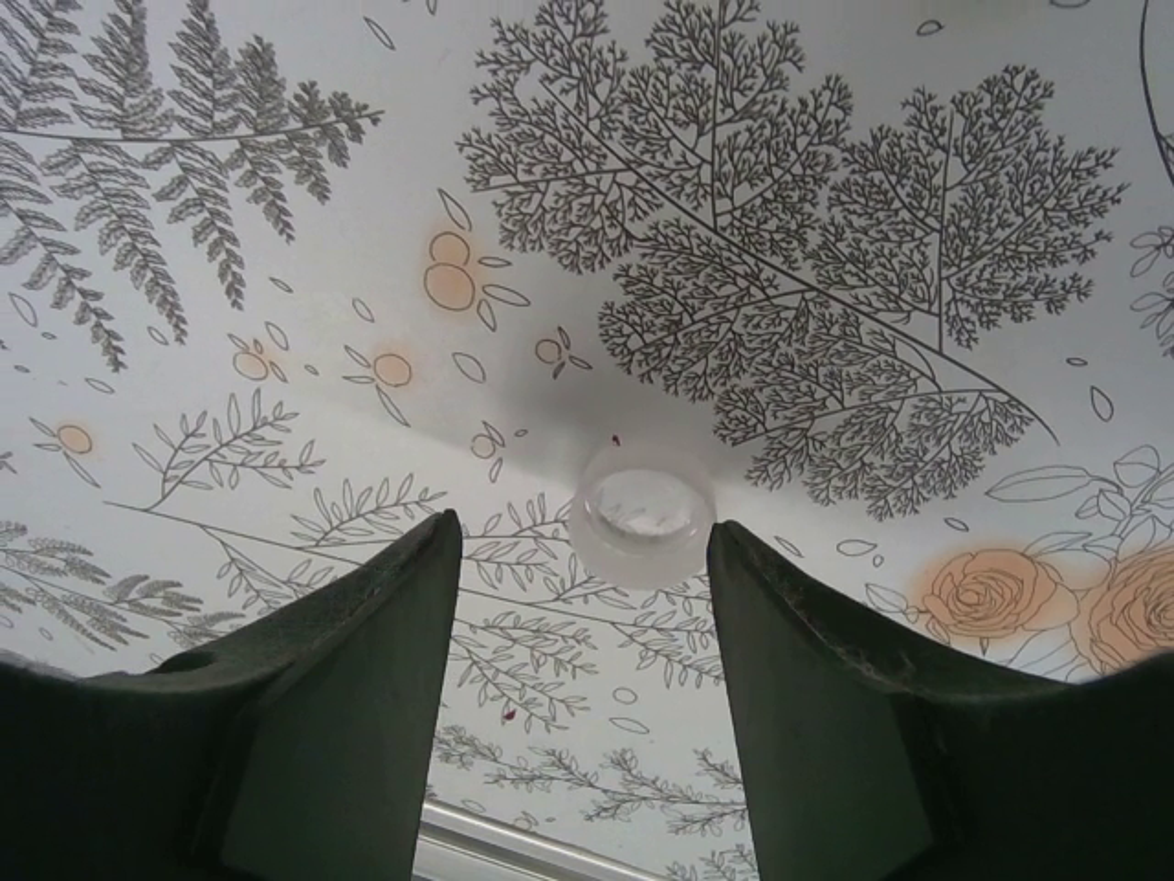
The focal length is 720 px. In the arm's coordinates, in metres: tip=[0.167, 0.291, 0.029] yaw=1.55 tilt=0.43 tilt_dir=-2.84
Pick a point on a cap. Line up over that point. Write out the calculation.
Cap: at (639, 527)
Where the gripper would land: (596, 481)
Error right in the picture ≈ 0.010 m
Error up in the picture ≈ -0.012 m
Picture right, in the arm's axes = (cos(yaw), sin(yaw)) = (cos(1.55), sin(1.55)) = (0.021, 1.000)
Picture up, in the arm's axes = (-sin(yaw), cos(yaw)) = (-1.000, 0.021)
Move = error right * picture right + error up * picture up = 0.010 * (0.021, 1.000) + (-0.012) * (-1.000, 0.021) = (0.012, 0.010) m
Target = tip + move = (0.167, 0.291) + (0.012, 0.010) = (0.179, 0.301) m
Length of the move = sqrt(0.012^2 + 0.010^2) = 0.016 m
Lined up already (within 0.02 m)? 0.016 < 0.02, so yes
